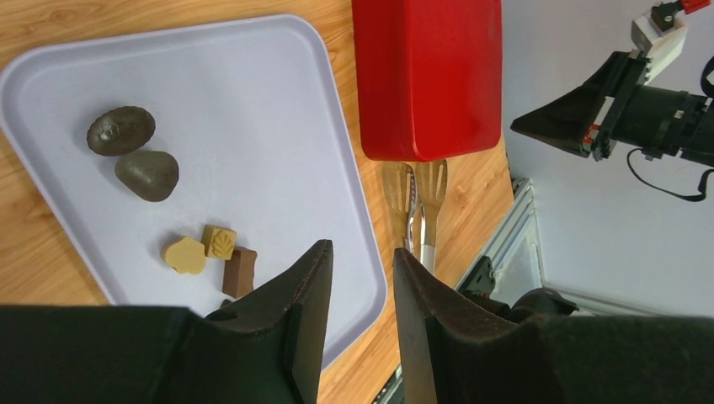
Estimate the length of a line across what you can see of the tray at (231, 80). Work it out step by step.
Actual span ≈ 22.4 cm
Edge pixels: (69, 236), (355, 163)
Span in pixels = sqrt((355 - 69)^2 + (236 - 163)^2) = 295 px
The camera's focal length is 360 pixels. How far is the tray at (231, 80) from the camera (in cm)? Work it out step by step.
Depth = focal length * actual span / span in pixels = 360 * 22.4 / 295 = 27.3 cm
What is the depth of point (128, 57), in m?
0.219
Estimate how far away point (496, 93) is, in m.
0.425
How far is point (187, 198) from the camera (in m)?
0.253
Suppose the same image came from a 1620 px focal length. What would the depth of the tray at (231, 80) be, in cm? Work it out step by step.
Depth = focal length * actual span / span in pixels = 1620 * 22.4 / 295 = 123.0 cm
